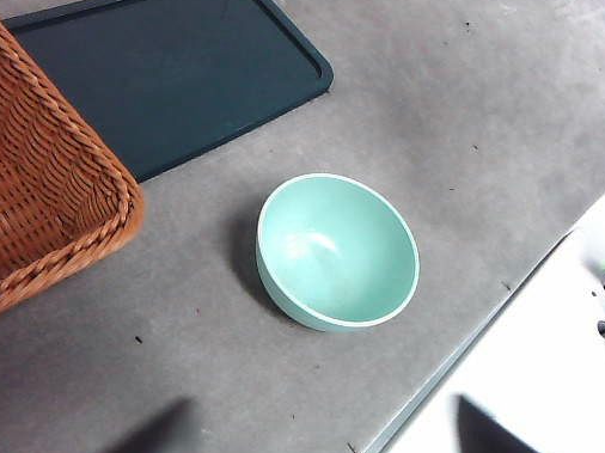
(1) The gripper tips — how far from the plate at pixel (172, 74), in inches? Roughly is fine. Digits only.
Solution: 16
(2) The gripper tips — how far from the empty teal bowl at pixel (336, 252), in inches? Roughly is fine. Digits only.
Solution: 12
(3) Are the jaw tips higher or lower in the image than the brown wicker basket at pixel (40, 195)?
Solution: lower
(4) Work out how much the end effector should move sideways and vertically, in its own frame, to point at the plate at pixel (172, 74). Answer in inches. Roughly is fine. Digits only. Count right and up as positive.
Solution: -5, 3
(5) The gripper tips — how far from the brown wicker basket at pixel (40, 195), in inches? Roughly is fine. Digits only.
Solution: 12
